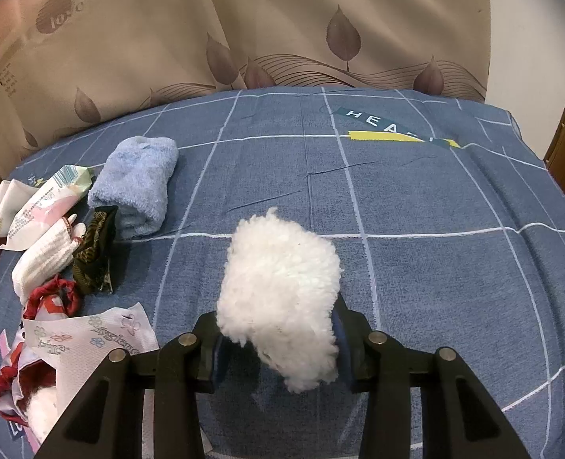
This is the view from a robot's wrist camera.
So how far away from us is the blue bedspread seen at (440, 199) in this picture? Answer: About 161mm
Is point (212, 149) less than 500mm away from where the picture was taken? Answer: Yes
Which has the lower depth value, point (325, 208) or point (263, 330)? Answer: Point (263, 330)
Could you estimate how much farther point (184, 50) is from the camera than point (187, 271)? Answer: About 133mm
Tell me the distance from the viewpoint to point (467, 224). Answer: About 144mm
How far away does point (101, 177) sit from the point where this was shot? Answer: About 139mm
